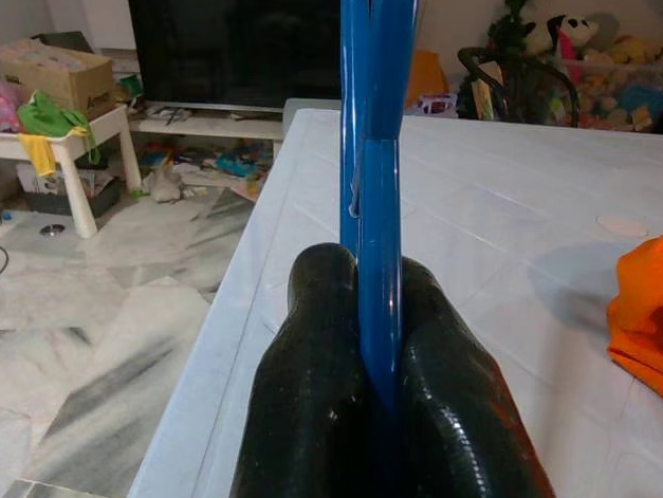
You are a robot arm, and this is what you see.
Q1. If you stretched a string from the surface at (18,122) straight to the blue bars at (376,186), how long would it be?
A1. 1.794 metres

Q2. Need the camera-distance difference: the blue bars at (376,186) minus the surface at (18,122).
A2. -1.386 metres

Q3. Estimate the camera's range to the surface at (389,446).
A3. 0.063 metres

